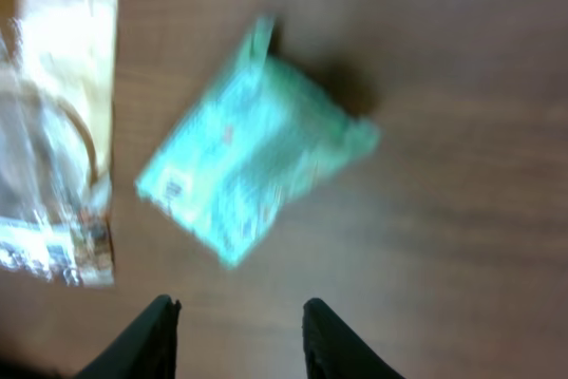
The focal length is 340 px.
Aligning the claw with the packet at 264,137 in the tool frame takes 0.3 inches to the right and 1.1 inches up.
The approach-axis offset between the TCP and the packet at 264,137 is 3.1 inches.
